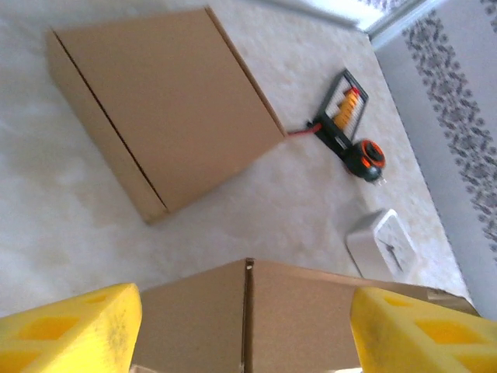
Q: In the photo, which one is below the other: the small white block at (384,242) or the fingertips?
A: The fingertips
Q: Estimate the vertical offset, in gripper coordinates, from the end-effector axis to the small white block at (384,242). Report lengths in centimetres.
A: 16.4 cm down
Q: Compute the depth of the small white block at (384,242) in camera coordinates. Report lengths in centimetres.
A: 39.7 cm
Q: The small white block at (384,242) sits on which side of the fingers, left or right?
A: Right
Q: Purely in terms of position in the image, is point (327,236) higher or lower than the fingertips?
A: Higher
